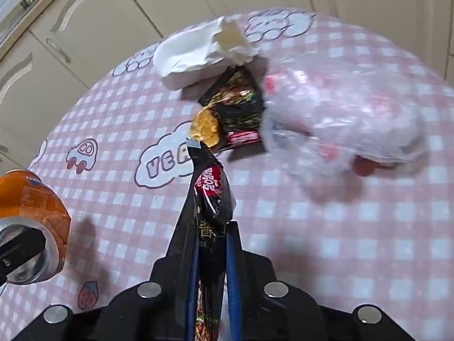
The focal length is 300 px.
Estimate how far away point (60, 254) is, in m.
0.209
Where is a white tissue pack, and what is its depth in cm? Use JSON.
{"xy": [201, 52], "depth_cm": 24.9}
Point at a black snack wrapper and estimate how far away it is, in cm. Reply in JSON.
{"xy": [208, 241], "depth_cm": 11.4}
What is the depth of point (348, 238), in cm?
17.0
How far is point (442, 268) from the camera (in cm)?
13.0
